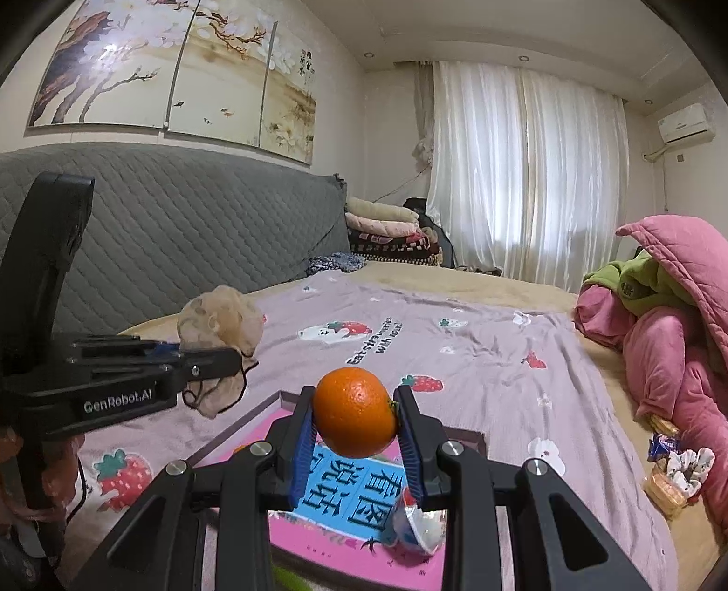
Say whether the point at (x=333, y=380) is located less than 48 mm from the camera that shot this.
nope

I want to know how far the point at (x=346, y=329) is from the camera.
about 692 mm

Which has the larger depth value, the point at (x=417, y=128) or the point at (x=145, y=349)?
the point at (x=417, y=128)

Does the point at (x=487, y=233) fall at a range of less than 4000 mm from the camera?
yep

How far from the camera would you say the point at (x=440, y=224) is?
about 2600 mm

Find the depth of the point at (x=282, y=469).
about 68 mm

Let me check the distance from the point at (x=346, y=329) to the point at (x=282, y=469).
about 626 mm

